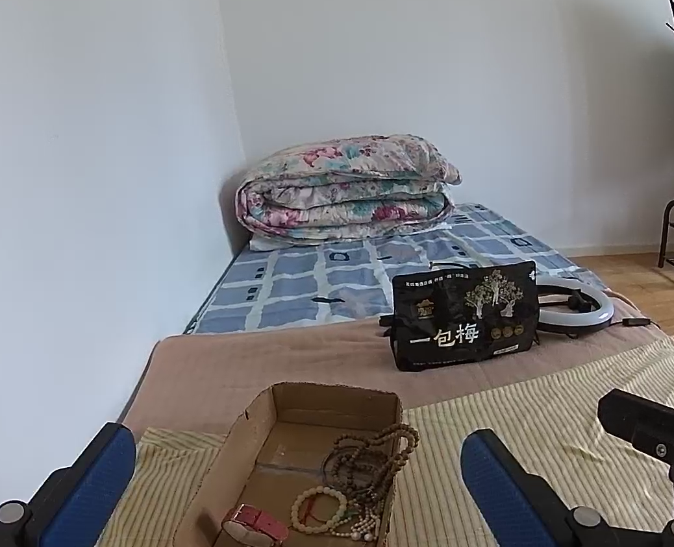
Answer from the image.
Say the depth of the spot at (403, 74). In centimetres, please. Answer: 157.9 centimetres
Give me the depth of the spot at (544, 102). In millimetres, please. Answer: 1608 millimetres
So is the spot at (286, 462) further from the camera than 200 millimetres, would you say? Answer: yes
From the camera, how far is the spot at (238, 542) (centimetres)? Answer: 31.1 centimetres
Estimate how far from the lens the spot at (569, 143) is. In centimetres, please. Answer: 167.2 centimetres
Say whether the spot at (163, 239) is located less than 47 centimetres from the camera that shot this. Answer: no
